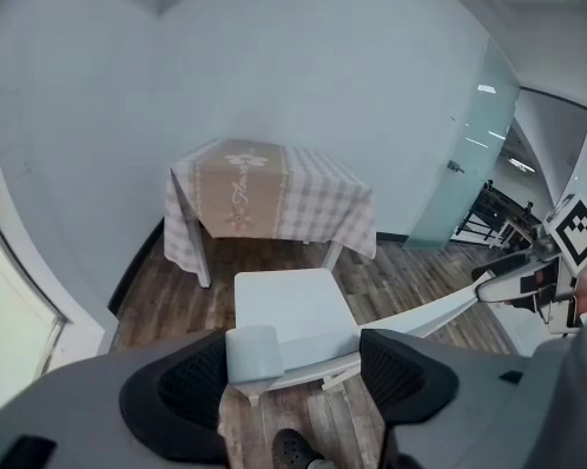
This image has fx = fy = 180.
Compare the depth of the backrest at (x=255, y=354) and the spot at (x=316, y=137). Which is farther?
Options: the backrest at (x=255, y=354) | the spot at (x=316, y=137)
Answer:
the spot at (x=316, y=137)
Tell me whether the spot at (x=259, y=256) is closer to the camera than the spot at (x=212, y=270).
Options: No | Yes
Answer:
No
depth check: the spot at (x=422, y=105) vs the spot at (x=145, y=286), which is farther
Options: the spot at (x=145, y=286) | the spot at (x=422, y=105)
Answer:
the spot at (x=422, y=105)
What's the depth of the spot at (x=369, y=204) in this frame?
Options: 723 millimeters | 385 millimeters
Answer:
723 millimeters
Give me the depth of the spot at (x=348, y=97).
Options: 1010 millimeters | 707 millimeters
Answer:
1010 millimeters
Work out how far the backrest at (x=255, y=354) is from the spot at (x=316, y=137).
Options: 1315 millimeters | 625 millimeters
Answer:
1315 millimeters
